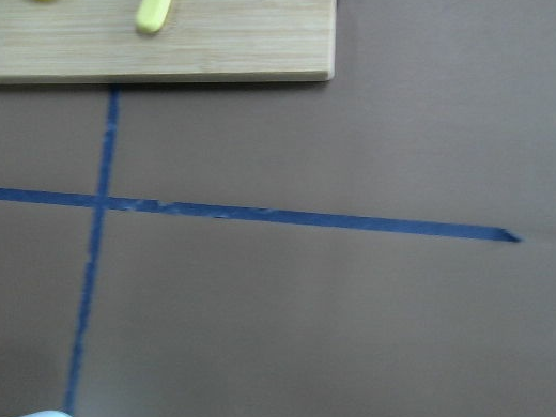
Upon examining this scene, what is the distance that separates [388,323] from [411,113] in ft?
0.522

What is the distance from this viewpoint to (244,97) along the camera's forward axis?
0.391 metres

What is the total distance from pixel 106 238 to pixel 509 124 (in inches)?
12.67

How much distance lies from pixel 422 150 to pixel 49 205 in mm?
297

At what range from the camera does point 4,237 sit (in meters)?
0.398

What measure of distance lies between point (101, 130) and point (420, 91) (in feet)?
0.838

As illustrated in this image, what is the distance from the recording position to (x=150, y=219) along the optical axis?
38.9cm

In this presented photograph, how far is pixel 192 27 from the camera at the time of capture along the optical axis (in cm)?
38.7

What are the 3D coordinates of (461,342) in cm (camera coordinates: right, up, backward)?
(13.2, -9.7, -35.8)

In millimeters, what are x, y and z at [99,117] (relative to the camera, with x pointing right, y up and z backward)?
(-145, 74, -401)

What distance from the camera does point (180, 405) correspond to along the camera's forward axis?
37.3 centimetres

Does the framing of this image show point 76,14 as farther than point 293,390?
Yes

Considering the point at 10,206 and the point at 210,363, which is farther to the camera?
the point at 10,206

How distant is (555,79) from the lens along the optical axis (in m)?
0.370

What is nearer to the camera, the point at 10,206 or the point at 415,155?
the point at 415,155

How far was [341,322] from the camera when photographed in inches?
14.48

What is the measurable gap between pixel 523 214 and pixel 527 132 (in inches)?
2.45

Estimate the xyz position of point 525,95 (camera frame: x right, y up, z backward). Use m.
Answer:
(0.187, 0.085, -0.371)

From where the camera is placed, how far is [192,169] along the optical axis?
0.389 meters

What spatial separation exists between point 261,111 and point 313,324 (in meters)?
0.169

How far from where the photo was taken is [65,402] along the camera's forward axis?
1.249 feet
